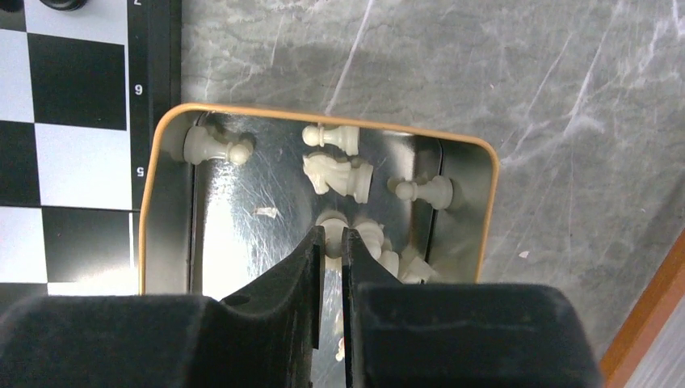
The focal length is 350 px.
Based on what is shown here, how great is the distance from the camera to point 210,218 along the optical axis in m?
0.161

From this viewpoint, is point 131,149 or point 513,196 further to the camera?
point 513,196

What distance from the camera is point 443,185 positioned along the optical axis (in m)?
0.160

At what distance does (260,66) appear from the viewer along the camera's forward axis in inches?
6.00

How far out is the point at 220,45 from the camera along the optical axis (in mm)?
148

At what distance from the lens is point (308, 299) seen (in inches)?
3.97

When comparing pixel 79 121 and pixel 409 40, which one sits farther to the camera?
pixel 409 40

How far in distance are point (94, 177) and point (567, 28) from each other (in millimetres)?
222

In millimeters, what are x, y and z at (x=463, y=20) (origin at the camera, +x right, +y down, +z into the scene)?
(53, -79, 161)

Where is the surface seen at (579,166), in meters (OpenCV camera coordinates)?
(0.124, -0.014, 0.187)

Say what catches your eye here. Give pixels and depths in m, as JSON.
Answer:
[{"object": "knight", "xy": [339, 175], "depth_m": 0.155}, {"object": "tan tray", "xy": [266, 111], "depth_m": 0.108}, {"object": "board", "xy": [77, 81], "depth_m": 0.129}]

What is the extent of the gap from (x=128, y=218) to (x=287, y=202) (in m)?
0.066

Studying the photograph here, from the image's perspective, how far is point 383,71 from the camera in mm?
161

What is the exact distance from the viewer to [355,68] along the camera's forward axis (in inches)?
6.25

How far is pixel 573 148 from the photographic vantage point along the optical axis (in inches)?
7.25

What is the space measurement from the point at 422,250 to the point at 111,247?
0.141 m

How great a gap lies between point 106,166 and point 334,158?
92 millimetres
